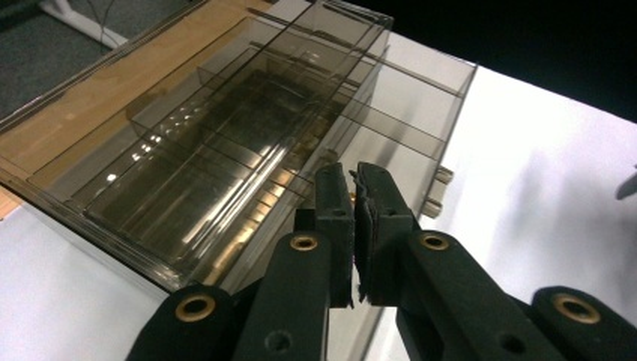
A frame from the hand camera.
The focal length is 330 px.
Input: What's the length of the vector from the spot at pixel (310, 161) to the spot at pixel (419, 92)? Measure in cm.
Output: around 12.6 cm
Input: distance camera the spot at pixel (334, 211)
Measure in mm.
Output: around 84 mm
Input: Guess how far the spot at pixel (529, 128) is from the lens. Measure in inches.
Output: around 13.3 in
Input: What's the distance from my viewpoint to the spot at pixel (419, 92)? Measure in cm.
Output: around 26.2 cm
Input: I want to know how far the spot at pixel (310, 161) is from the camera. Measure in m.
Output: around 0.192 m
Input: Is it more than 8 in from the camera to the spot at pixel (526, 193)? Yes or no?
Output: yes
